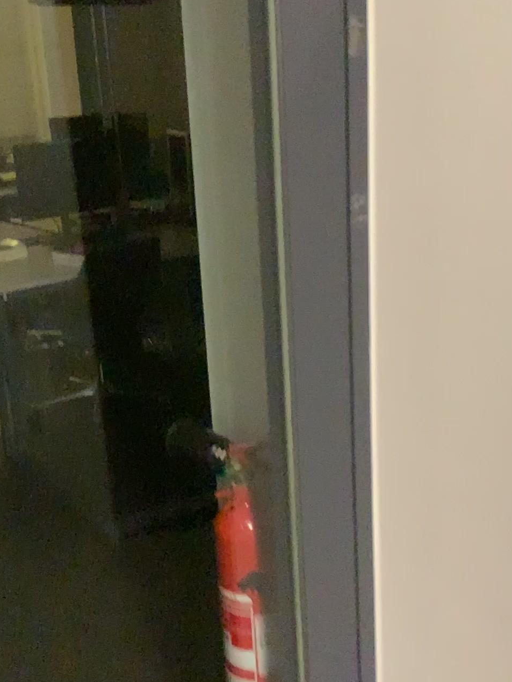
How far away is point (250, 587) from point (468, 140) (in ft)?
2.43

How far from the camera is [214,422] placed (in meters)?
1.44

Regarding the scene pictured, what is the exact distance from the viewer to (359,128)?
3.37 feet

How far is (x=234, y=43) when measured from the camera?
1.11 meters

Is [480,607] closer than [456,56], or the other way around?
[456,56]

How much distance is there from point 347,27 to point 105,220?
344 cm

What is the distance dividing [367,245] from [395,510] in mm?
348

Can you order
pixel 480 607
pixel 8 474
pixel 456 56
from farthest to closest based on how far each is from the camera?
pixel 8 474, pixel 480 607, pixel 456 56

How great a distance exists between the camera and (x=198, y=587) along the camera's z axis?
261cm

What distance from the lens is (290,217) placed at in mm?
994

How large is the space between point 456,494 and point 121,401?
10.4 ft

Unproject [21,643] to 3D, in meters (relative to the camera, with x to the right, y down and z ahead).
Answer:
(-0.66, 0.85, 2.36)

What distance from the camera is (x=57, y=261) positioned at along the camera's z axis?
392cm

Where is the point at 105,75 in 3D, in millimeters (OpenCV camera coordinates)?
(-797, -1405, 4511)

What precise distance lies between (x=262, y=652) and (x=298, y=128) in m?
0.81

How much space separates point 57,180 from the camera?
4.11m

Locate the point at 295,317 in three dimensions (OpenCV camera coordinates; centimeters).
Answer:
(5, -3, 104)

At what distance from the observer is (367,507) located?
113cm

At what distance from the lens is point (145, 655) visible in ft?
7.54

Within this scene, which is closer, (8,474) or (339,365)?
(339,365)

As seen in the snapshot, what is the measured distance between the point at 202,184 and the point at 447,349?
0.57 m

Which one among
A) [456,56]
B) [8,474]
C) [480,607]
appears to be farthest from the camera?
[8,474]
